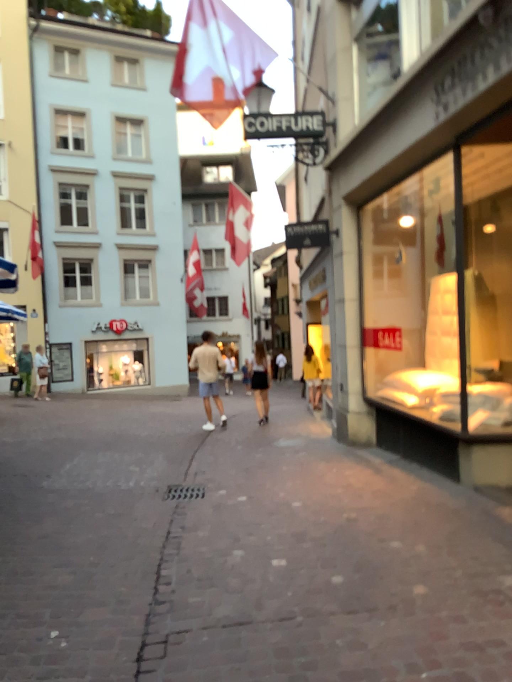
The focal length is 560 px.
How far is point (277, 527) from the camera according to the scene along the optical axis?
3.91m

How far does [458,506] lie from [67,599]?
8.88ft

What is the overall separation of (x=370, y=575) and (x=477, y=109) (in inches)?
123

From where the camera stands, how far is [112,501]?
4652 millimetres

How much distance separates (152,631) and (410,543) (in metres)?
1.67

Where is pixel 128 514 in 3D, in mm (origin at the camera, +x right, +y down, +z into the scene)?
(-981, 1398, 4336)

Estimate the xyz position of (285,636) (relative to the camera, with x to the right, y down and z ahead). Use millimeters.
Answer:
(137, 1365, 2523)

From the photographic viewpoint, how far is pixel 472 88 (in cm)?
384

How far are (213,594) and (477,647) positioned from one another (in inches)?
52.0

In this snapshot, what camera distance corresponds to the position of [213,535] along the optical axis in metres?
3.85

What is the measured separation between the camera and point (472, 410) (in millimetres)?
4605

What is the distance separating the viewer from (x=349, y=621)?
104 inches

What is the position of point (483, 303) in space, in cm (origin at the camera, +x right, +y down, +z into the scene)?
(187, -25, 461)

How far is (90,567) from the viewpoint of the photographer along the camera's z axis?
11.1ft

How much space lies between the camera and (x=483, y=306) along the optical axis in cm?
461

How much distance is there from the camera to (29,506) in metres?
4.50
